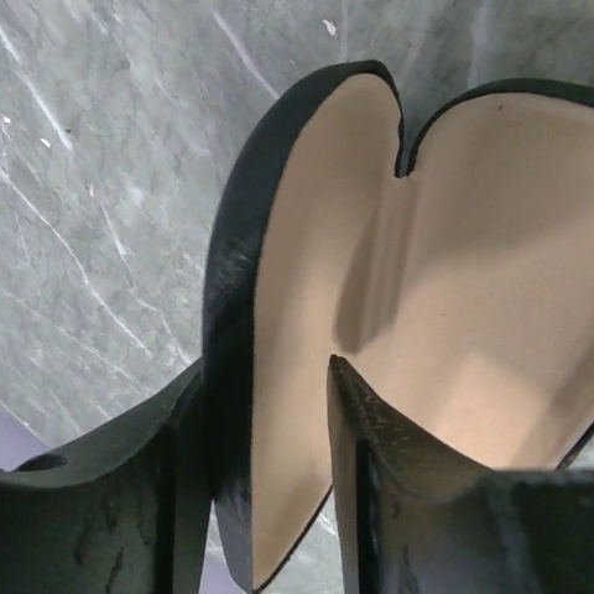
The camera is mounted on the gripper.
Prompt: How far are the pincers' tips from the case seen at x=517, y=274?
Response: The fingertips are 2.6in from the case seen at x=517, y=274.

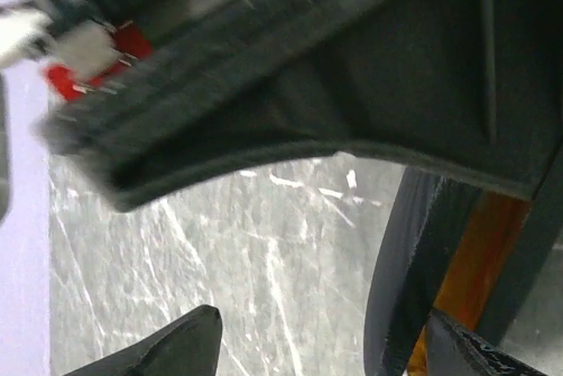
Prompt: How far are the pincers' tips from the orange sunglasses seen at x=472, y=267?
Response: The fingertips are 1.9in from the orange sunglasses seen at x=472, y=267.

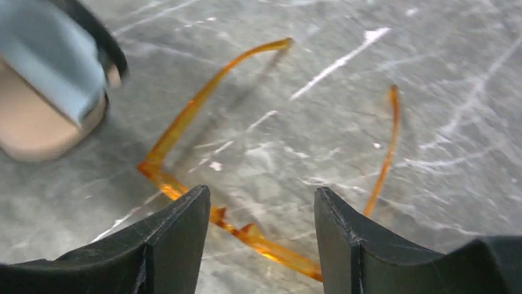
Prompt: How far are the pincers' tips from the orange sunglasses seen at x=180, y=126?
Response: The fingertips are 5.6in from the orange sunglasses seen at x=180, y=126.

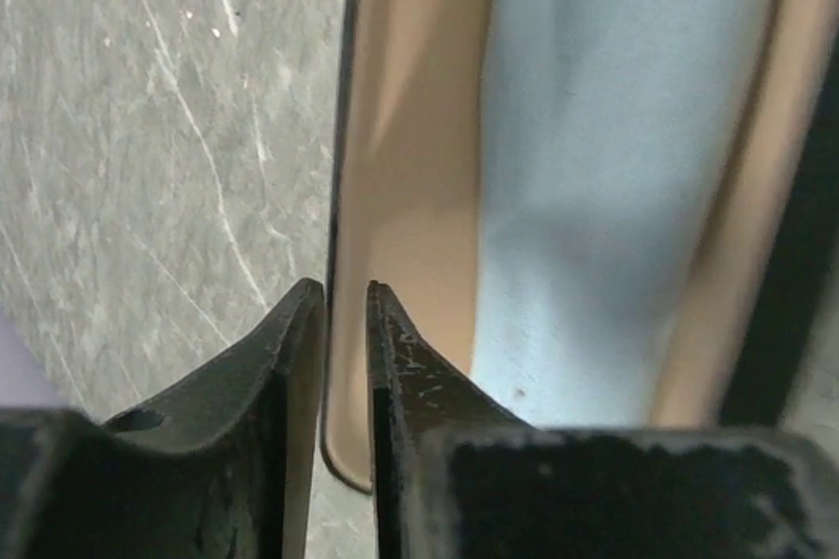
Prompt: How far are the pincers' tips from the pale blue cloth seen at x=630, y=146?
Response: The fingertips are 2.6in from the pale blue cloth.

